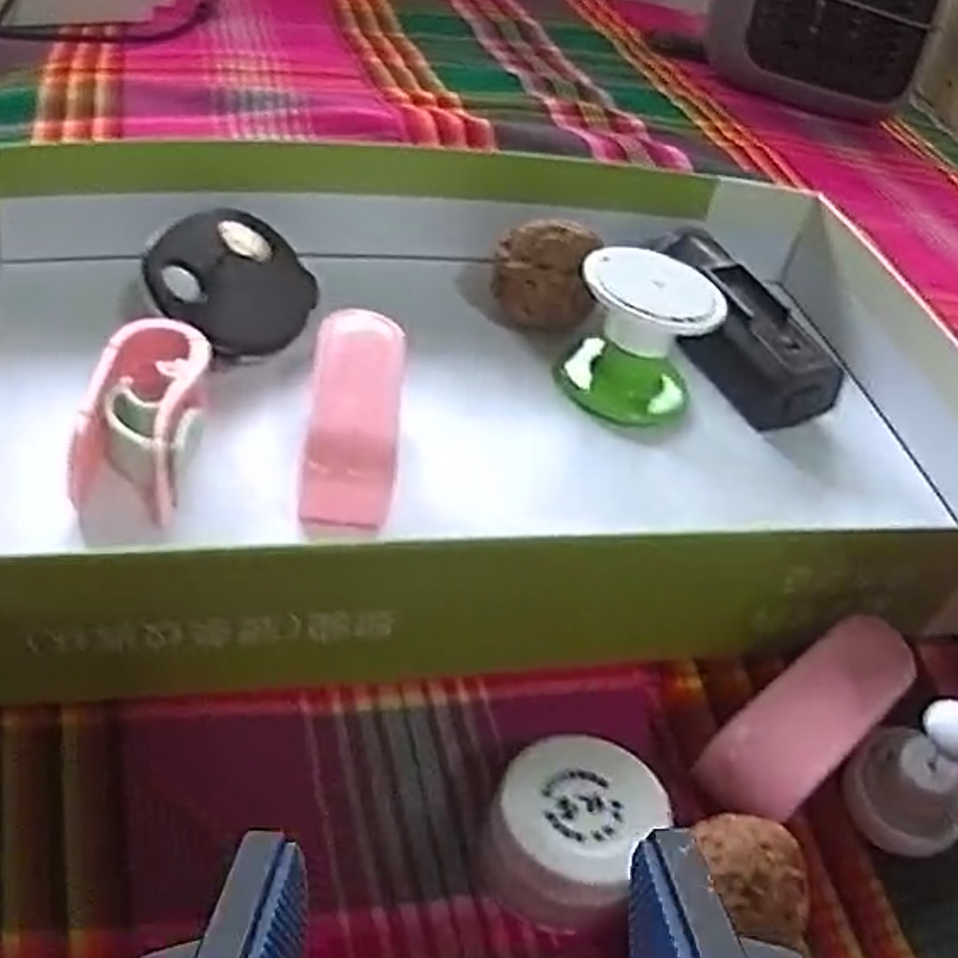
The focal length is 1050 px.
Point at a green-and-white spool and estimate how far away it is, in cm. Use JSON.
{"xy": [637, 342], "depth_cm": 23.7}
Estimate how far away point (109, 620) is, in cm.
15.3
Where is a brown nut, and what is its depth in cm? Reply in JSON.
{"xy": [544, 269], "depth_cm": 24.9}
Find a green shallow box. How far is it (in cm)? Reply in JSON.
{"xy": [400, 614], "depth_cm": 16.7}
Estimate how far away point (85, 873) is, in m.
0.15
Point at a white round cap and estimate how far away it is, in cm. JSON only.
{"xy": [578, 817], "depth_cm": 15.3}
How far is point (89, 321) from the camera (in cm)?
23.7
